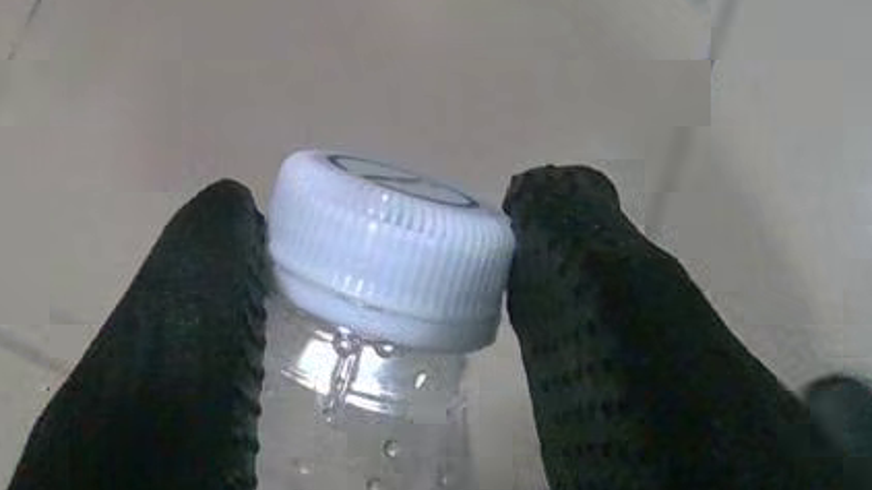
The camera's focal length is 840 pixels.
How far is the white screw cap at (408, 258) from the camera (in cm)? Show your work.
Real size ≈ 2.8 cm
Edges: (269, 224), (505, 283)
Size in the image = √((505 − 269)² + (283 − 224)²) = 243 px
Depth = focal length × real size ÷ size in the image = 840 × 2.8 ÷ 243 = 9.7 cm
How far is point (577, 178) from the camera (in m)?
0.100
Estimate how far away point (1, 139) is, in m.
0.716
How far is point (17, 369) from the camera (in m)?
0.659
